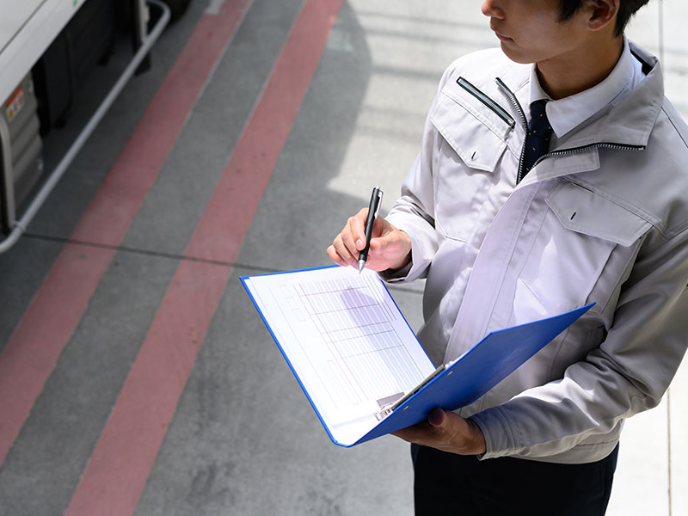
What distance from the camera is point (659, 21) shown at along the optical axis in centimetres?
532

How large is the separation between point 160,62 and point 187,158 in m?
0.90

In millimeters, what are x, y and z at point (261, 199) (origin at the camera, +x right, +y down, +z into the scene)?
(-400, -287, 4048)

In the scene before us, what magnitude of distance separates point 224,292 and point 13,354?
2.92 ft

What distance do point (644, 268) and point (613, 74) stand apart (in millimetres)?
352

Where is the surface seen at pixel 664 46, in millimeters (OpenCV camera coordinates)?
(1958, -1291, 5103)

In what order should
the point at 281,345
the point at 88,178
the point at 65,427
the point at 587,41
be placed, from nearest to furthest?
the point at 587,41 → the point at 281,345 → the point at 65,427 → the point at 88,178

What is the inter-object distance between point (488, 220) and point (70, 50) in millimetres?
2589

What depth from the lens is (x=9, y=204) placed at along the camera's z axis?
3.25m

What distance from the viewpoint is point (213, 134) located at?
4370mm

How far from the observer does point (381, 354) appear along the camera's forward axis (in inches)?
69.2

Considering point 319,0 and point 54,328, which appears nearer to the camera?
point 54,328

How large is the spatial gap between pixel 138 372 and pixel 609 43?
2.41m

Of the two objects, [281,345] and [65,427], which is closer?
[281,345]

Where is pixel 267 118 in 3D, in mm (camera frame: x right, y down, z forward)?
(-410, -753, 4482)

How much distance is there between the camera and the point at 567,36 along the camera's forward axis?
4.63ft

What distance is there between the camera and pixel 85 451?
3052 millimetres

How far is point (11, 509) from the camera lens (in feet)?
9.50

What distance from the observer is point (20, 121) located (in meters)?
3.29

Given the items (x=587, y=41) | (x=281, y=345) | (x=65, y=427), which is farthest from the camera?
(x=65, y=427)

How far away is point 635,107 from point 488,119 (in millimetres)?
305

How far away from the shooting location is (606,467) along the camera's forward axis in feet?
6.25

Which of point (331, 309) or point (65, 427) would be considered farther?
point (65, 427)
